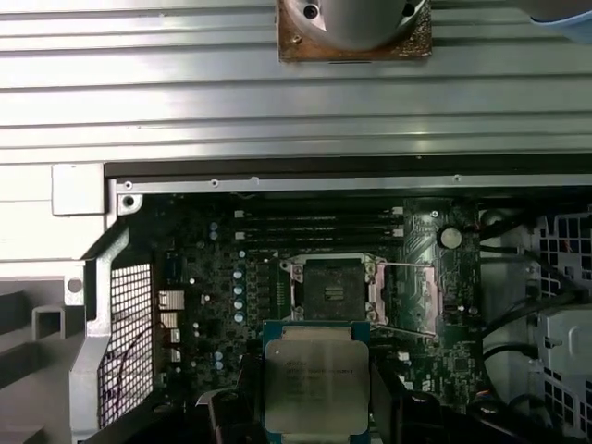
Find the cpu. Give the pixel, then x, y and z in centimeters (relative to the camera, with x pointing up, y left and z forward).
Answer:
[316, 384], at (-6.5, -0.9, 14.9)

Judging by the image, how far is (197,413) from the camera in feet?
0.35

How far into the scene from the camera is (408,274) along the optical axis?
0.35 metres

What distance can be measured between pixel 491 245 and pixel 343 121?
0.20m

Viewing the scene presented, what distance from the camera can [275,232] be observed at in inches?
13.97

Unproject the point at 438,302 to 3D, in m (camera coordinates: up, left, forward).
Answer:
(-0.063, -0.118, 0.297)

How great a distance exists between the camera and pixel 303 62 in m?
0.38

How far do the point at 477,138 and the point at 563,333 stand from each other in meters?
0.20

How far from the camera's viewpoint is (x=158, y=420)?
0.10 m

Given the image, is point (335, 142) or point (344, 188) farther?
point (335, 142)

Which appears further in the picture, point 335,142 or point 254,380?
point 335,142

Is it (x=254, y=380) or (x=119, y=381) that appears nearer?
(x=254, y=380)

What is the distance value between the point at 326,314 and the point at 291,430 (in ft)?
0.68

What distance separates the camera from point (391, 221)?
349mm

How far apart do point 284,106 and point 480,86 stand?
0.21 meters

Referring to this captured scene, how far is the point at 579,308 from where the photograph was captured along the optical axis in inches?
11.11

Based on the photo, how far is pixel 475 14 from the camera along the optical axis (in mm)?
383

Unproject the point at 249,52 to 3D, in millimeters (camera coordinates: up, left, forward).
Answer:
(183, 47, 384)
